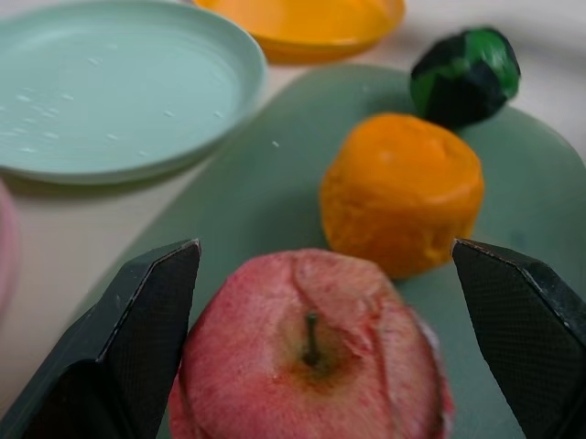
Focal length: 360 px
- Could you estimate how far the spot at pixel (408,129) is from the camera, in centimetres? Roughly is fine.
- 15 centimetres
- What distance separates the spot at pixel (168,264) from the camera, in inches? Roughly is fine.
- 3 inches
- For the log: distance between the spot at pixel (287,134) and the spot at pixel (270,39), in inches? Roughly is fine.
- 4 inches
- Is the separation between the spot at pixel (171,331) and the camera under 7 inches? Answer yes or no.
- yes
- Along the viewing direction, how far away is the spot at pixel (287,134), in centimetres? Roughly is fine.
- 23 centimetres
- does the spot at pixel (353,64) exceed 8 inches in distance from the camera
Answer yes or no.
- yes
